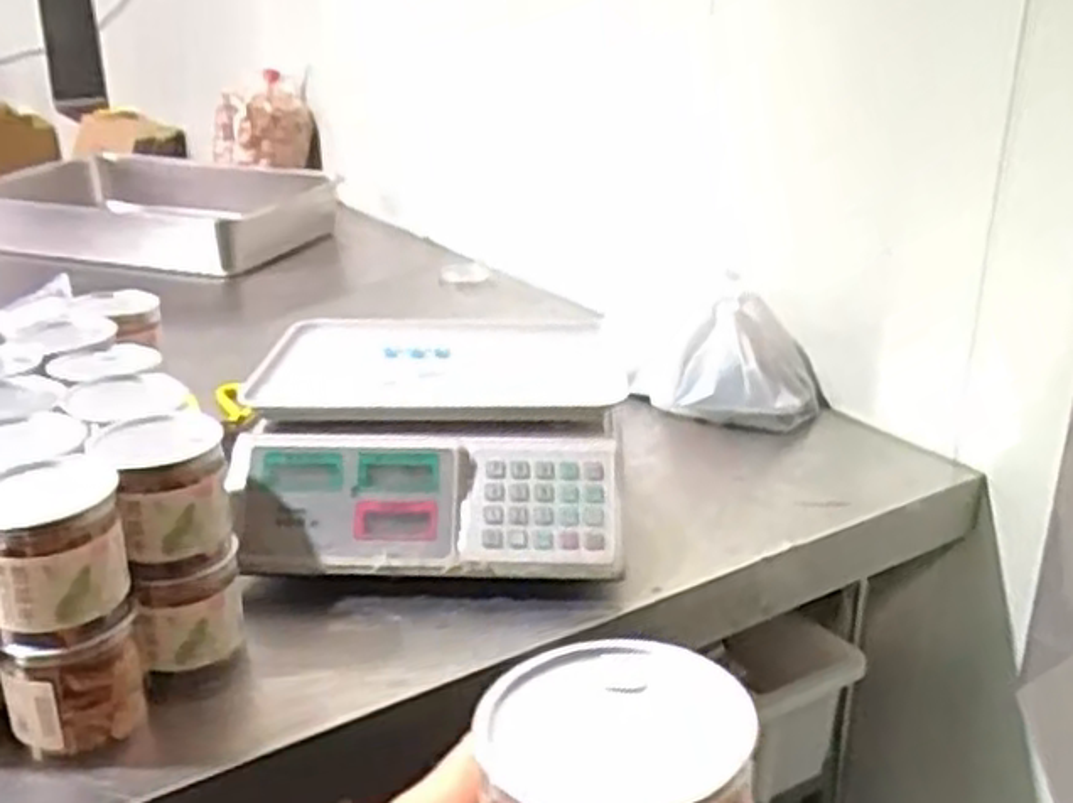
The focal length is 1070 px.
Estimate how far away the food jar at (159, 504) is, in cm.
74.3
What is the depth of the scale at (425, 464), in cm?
98.4
